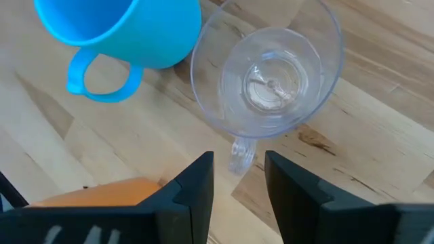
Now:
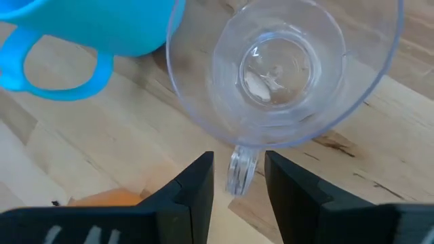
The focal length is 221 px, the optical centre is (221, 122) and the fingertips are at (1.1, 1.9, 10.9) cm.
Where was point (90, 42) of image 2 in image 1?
[130, 58]
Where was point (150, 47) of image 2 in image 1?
[173, 61]
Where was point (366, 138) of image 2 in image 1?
[345, 140]
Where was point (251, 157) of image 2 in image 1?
[247, 146]
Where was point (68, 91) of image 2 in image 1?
[107, 95]
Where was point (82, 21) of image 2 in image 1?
[130, 45]
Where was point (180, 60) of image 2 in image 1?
[196, 72]
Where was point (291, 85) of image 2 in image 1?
[285, 94]
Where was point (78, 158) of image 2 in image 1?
[107, 151]
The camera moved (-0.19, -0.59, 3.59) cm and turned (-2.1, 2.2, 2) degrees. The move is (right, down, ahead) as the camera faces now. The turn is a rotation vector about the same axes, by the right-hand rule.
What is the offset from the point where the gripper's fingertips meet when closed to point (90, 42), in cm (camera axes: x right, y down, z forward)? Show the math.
Same point in image 1: (130, 58)
Lens distortion: small
With the camera's turn undone = (130, 58) rotated by (2.1, -2.2, -2) degrees = (116, 51)
Shift in x = 116 − 90 = 26 px
Pixels from centre = 116 − 221 = -105 px
Depth = (focal length × move right − pixels from centre × move ahead) / shift = (221 × (-0.19) − (-105) × 3.59) / 26 = (-41.99 − (-376.95)) / 26 = 334.96 / 26 = 12.9 cm
Right of the camera = (x − centre x) × depth / focal length = (90 − 221) × 12.9 / 221 = -7.6 cm
Down from the camera = (y − centre y) × depth / focal length = (42 − 122) × 12.9 / 221 = -4.7 cm
Offset = (right, down, depth) − fingertips = (-7.6, -4.7, 12.9) − (1.1, 1.9, 10.9) = (-8.7, -6.6, 2.0) cm
Between the fingers? no
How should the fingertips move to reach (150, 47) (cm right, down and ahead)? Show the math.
Same point in image 1: (173, 61)
Lens distortion: small
With the camera's turn undone = (173, 61) rotated by (2.1, -2.2, -2) degrees = (161, 53)
Shift in x = 161 − 150 = 11 px
Pixels from centre = 161 − 221 = -60 px
Depth = (focal length × move right − pixels from centre × move ahead) / shift = (221 × (-0.19) − (-60) × 3.59) / 11 = (-41.99 − (-215.4)) / 11 = 173.41 / 11 = 15.8 cm
Right of the camera = (x − centre x) × depth / focal length = (150 − 221) × 15.8 / 221 = -5.1 cm
Down from the camera = (y − centre y) × depth / focal length = (47 − 122) × 15.8 / 221 = -5.4 cm
Offset = (right, down, depth) − fingertips = (-5.1, -5.4, 15.8) − (1.1, 1.9, 10.9) = (-6.2, -7.3, 4.9) cm
Between the fingers? no
